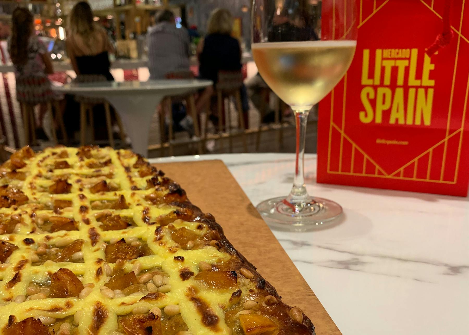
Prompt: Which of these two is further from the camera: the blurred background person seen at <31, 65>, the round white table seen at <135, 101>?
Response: The blurred background person.

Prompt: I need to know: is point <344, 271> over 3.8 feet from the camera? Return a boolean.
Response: True

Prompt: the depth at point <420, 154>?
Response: 7.1 feet.

